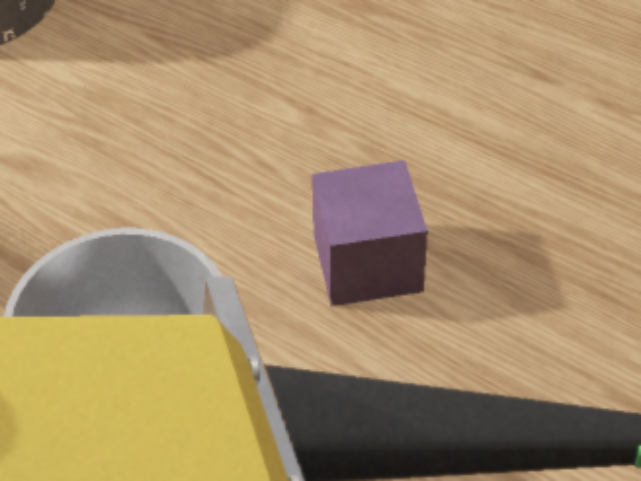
Give me the depth of the block at (368, 233).
Options: 83.4 centimeters | 56.5 centimeters
=> 56.5 centimeters
How far is the surface at (79, 374) away from the block at (368, 233)?
Options: 11.5 centimeters | 16.5 centimeters | 23.8 centimeters | 34.4 centimeters
=> 34.4 centimeters
Let me know whether the surface at (356, 192) is farther from the camera than 30 centimeters.
Options: No | Yes
=> Yes
How distant is the surface at (354, 329) from the surface at (571, 448)?
Options: 15.5 centimeters | 7.5 centimeters | 32.0 centimeters | 66.2 centimeters
=> 32.0 centimeters
How far off is the surface at (470, 0) from whoever took this picture?
Options: 72.1 centimeters | 34.4 centimeters
=> 72.1 centimeters
Estimate the camera's range to the surface at (354, 329).
Options: 58.5 centimeters | 126.3 centimeters
=> 58.5 centimeters
In terms of distance from the camera, by what margin does the surface at (360, 327) exceed the surface at (79, 374)?
Options: 35.8 centimeters | 273.9 centimeters | 70.5 centimeters | 139.0 centimeters
=> 35.8 centimeters
